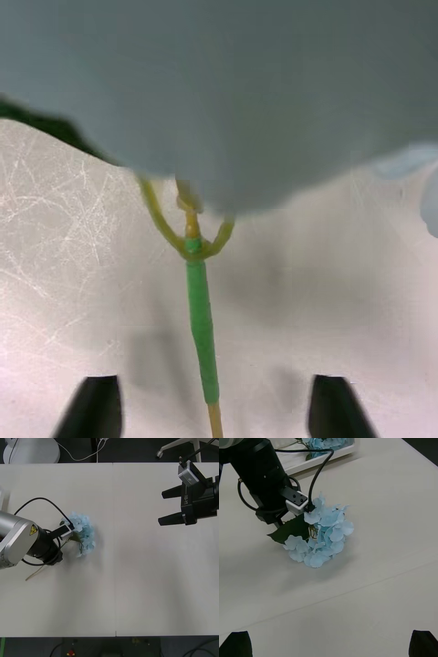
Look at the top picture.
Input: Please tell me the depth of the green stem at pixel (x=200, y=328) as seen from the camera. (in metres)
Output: Approximately 0.118 metres.
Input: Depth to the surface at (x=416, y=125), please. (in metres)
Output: Estimated at 0.105 metres.
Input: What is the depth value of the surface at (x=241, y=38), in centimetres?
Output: Estimated at 9.4 centimetres.
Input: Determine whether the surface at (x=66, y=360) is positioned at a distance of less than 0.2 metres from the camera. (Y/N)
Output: Y
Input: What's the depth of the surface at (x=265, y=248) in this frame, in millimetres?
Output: 113 millimetres.
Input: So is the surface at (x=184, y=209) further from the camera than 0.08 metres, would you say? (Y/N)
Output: Y
